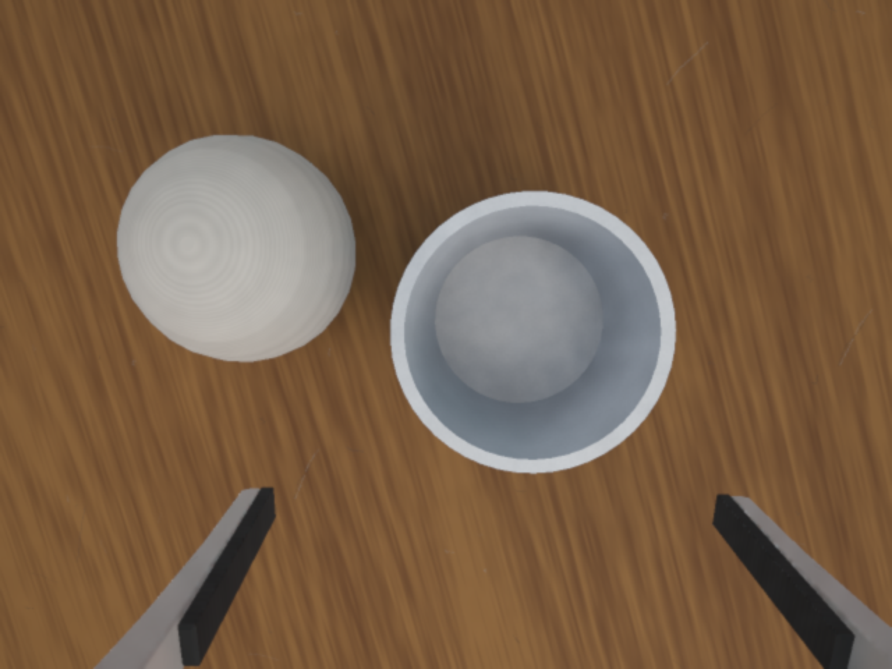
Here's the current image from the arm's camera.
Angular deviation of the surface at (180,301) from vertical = 65°
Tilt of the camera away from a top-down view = 7°
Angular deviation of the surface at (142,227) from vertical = 67°
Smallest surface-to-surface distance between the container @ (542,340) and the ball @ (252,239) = 2 cm
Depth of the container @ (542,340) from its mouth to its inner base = 6 cm
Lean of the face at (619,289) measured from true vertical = 4°
